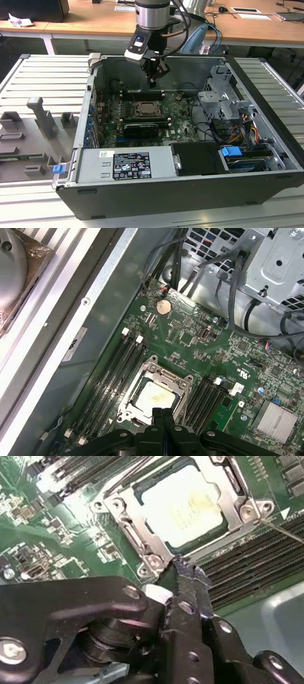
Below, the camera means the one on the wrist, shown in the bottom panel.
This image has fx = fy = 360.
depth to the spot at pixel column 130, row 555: 10.1 inches
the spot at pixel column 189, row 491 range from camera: 9.0 inches
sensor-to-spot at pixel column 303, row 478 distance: 8.8 inches
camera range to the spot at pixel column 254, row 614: 10.2 inches
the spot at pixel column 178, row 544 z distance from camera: 9.6 inches
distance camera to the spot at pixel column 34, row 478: 9.3 inches
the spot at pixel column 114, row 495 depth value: 9.2 inches
